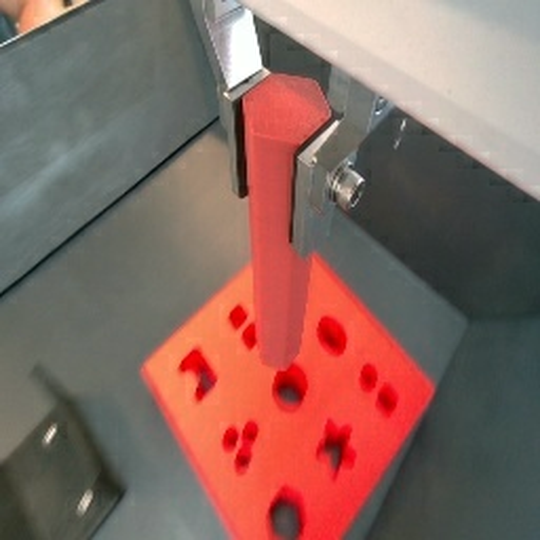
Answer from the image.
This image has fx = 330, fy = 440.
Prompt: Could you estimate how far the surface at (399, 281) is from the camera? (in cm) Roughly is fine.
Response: 47 centimeters

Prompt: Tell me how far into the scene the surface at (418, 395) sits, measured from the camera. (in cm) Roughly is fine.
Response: 35 centimeters

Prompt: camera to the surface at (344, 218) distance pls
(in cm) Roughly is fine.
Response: 52 centimeters

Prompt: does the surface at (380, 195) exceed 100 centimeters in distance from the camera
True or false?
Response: False

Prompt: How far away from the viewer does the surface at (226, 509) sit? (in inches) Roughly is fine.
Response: 12 inches

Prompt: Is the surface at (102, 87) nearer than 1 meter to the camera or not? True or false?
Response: True

